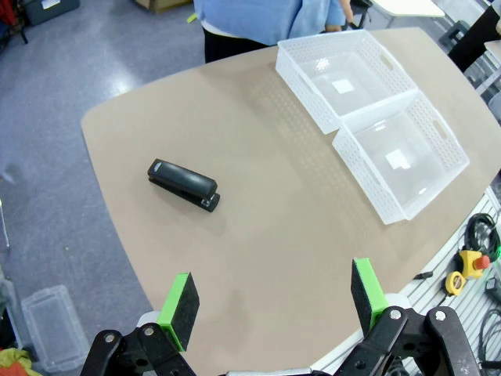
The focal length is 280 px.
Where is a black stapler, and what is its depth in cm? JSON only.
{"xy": [197, 188], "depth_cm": 40.4}
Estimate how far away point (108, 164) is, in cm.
45.2
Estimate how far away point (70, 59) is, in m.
1.63
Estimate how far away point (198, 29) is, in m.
1.87
